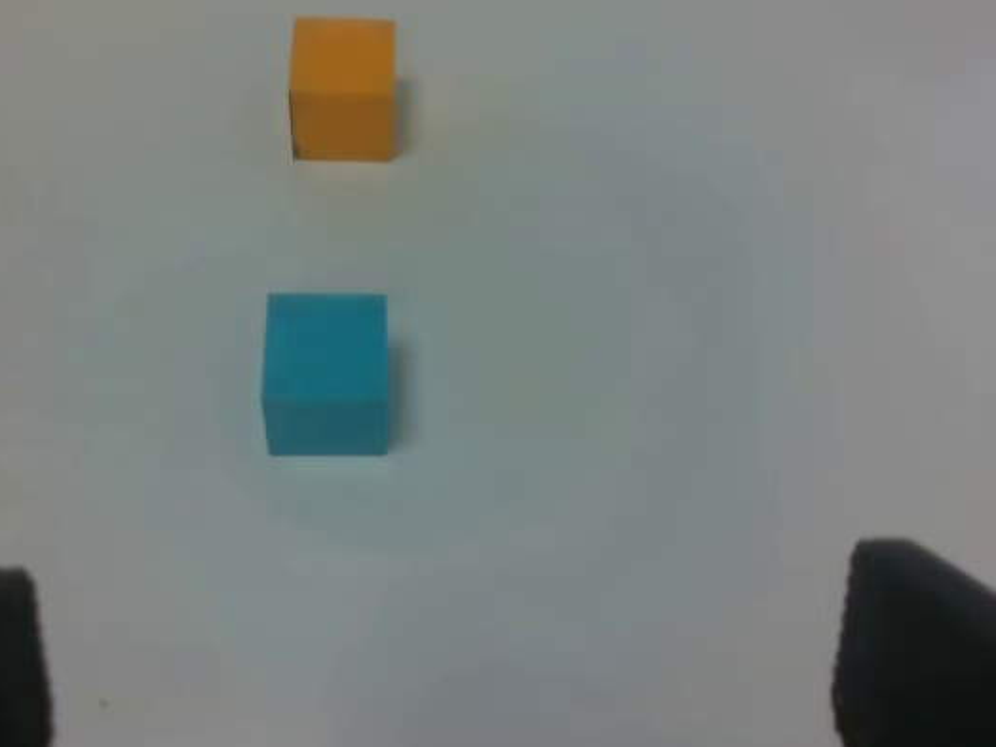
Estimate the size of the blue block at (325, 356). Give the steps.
Real span ≈ 5.6 cm
Edges: (325, 293), (325, 455)
Apparent span = 455 - 293 = 162 px
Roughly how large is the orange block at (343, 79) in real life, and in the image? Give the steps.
Real span ≈ 5.7 cm
Edges: (343, 18), (343, 160)
Apparent span = 160 - 18 = 142 px
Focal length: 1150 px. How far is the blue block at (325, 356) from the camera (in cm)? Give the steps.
Distance from the camera = focal length · real span / apparent span = 1150 · 5.6 / 162 = 39.8 cm
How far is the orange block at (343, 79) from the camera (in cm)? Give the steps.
Distance from the camera = focal length · real span / apparent span = 1150 · 5.7 / 142 = 46.2 cm
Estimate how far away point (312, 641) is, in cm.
36.6
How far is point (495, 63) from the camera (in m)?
0.53
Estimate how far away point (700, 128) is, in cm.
50.6
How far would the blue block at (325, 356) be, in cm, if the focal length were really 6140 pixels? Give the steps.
Distance from the camera = focal length · real span / apparent span = 6140 · 5.6 / 162 = 212.2 cm
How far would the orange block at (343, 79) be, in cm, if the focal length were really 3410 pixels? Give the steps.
Distance from the camera = focal length · real span / apparent span = 3410 · 5.7 / 142 = 136.9 cm
